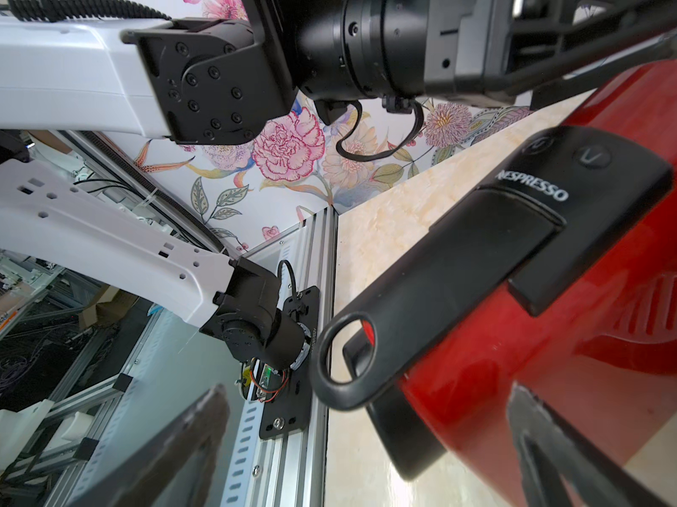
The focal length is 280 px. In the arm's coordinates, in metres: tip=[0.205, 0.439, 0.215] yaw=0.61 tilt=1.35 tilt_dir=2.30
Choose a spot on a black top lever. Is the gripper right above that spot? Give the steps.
Black top lever: at (475, 263)
Where the gripper would land: (368, 404)
Gap right in the image ≈ 0.048 m
Gap up in the image ≈ 0.035 m
Image right, in the arm's axes = (cos(yaw), sin(yaw)) = (cos(0.61), sin(0.61)) = (0.820, 0.573)
Image up, in the arm's axes = (-sin(yaw), cos(yaw)) = (-0.573, 0.820)
Move = gap right · image right + gap up · image up = 0.048 · (0.820, 0.573) + 0.035 · (-0.573, 0.820) = (0.019, 0.056) m
New position = tip + move = (0.205, 0.439) + (0.019, 0.056) = (0.224, 0.495) m
Length of the move = √(0.019² + 0.056²) = 0.059 m
Lined up (within 0.02 m)? 0.059 ≥ 0.02, so no
